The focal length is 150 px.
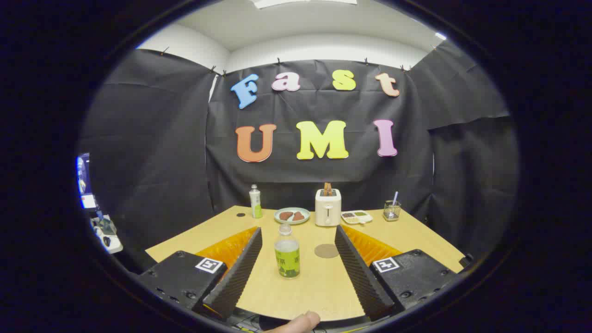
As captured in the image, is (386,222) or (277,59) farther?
(277,59)

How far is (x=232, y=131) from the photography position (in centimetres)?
103.0

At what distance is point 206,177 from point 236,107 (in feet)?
2.208

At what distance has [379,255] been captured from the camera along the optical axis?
0.270 feet

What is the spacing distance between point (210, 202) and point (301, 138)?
0.900 m

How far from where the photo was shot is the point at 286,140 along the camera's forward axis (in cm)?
100.6

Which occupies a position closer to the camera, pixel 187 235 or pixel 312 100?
pixel 187 235

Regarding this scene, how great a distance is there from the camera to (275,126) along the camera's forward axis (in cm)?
101.4

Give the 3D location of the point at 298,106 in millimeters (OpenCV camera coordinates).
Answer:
(-12, -529, 996)

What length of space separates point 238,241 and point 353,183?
0.932 meters

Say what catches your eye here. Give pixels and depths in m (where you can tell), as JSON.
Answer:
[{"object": "plate", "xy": [292, 215], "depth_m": 0.794}, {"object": "bottle", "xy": [286, 252], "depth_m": 0.289}, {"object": "round brown coaster", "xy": [327, 250], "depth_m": 0.428}, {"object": "tan wooden table", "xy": [301, 291]}]

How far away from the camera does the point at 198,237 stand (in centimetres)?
43.9

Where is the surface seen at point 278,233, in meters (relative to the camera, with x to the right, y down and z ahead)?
(-0.096, 0.322, 0.591)

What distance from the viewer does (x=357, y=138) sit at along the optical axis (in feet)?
3.114

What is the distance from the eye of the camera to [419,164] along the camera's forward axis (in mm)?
860

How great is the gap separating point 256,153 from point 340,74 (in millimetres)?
989

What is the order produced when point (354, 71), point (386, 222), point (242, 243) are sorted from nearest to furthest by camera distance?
point (242, 243) → point (386, 222) → point (354, 71)

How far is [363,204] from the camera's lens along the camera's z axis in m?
0.943
